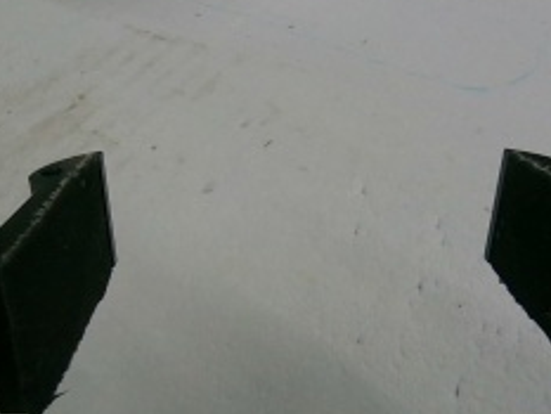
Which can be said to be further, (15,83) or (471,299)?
(15,83)

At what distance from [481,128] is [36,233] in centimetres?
18.0

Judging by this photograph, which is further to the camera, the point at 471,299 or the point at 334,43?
the point at 334,43

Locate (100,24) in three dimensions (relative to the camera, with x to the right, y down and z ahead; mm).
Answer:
(-89, -92, 257)

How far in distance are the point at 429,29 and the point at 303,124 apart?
0.099 meters

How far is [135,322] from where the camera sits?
147 millimetres

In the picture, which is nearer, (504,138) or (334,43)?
(504,138)

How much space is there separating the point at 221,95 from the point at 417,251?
0.350 ft

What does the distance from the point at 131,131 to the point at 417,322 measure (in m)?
0.129

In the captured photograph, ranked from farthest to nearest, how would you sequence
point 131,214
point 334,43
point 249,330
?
point 334,43 → point 131,214 → point 249,330

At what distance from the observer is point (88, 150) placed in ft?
0.641

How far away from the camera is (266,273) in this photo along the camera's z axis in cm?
16.0

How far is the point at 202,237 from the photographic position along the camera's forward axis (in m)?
0.168

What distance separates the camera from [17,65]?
23.2cm

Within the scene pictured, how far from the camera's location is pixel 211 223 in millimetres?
173

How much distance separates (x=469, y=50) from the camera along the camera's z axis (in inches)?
9.68

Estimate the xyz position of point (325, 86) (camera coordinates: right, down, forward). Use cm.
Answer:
(2.1, -5.3, 22.5)

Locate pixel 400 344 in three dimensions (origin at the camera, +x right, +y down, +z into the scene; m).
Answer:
(0.035, 0.039, 0.145)

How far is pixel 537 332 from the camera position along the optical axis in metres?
0.148

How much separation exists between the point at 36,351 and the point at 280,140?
0.458ft

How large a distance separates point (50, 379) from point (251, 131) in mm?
140

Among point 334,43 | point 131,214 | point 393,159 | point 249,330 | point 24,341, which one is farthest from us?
point 334,43

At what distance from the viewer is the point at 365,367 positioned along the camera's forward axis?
140mm
